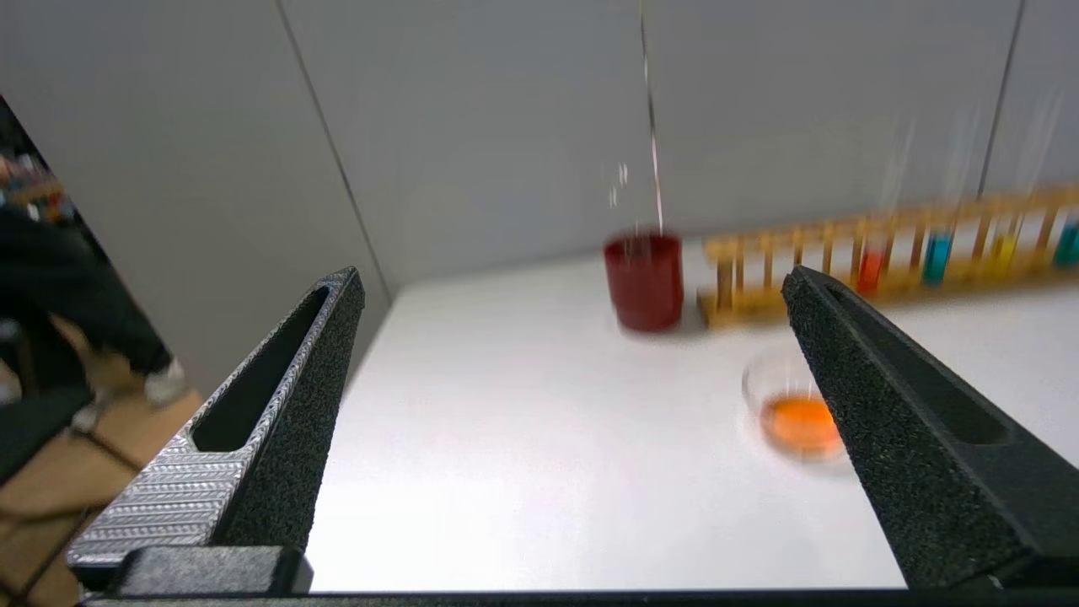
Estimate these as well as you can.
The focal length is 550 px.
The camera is thirty-three centimetres above the table.
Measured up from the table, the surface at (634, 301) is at four centimetres.
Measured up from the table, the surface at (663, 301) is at three centimetres.
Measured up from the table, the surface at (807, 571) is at zero centimetres.
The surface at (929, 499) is twenty-six centimetres above the table.
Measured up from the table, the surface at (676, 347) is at zero centimetres.
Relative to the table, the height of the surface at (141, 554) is twenty-nine centimetres.
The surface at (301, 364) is twenty-nine centimetres above the table.
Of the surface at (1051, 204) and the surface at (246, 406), the surface at (1051, 204) is lower.
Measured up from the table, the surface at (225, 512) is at twenty-nine centimetres.
